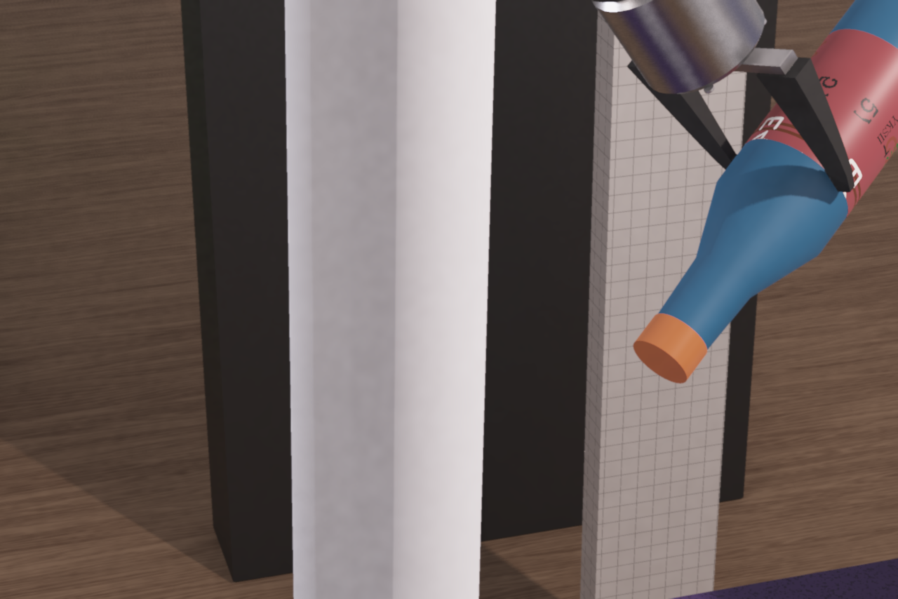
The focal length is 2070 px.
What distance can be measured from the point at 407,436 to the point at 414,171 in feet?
0.319

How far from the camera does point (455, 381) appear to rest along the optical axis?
0.713 m

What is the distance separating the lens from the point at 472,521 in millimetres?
748

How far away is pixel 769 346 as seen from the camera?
320.2 centimetres

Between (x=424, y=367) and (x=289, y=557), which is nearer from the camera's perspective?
(x=424, y=367)

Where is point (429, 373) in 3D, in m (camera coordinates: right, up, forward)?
(-0.007, -0.025, 0.704)

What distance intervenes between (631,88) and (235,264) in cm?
62.5

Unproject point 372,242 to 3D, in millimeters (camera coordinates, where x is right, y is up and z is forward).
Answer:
(-25, 19, 681)

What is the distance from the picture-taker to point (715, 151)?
1015 millimetres

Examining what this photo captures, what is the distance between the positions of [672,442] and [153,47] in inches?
100.33

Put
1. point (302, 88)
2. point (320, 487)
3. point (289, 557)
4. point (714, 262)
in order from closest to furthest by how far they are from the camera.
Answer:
point (302, 88)
point (320, 487)
point (714, 262)
point (289, 557)

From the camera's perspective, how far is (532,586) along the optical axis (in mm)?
2611

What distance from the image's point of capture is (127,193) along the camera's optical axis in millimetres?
3753

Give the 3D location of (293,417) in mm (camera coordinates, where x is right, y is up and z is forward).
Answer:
(-55, -42, 732)

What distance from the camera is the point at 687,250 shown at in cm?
209.9

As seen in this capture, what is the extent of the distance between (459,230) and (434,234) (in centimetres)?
1.1

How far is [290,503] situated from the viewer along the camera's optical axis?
2590 mm

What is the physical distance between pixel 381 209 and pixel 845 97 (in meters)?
0.378

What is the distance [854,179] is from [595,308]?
1.151 metres

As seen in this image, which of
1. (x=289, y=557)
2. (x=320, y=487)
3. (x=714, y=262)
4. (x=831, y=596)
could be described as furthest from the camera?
(x=289, y=557)

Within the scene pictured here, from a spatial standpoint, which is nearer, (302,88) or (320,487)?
(302,88)

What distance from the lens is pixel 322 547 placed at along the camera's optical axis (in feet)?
2.418

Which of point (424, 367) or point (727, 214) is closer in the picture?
point (424, 367)
